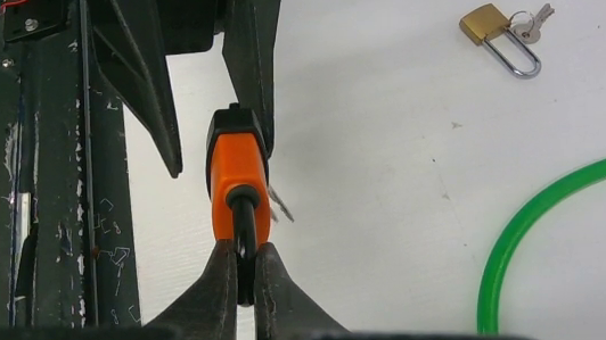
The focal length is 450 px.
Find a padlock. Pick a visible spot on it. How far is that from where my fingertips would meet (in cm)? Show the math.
Where the fingertips would meet: pixel (249, 254), depth ≈ 14.9 cm
Padlock: pixel (483, 23), depth ≈ 36.1 cm
Forward = object depth - fingertip depth = 36.1 - 14.9 = 21.2 cm
Right of the fingertips ≈ 19.1 cm
Down from the fingertips ≈ -16.2 cm
Distance = sqrt(forward^2 + right^2 + down^2) = sqrt(21.2^2 + 19.1^2 + (-16.2)^2) = 32.8 cm
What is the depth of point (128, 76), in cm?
20.8
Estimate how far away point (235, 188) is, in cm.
14.2
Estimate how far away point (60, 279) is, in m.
0.35
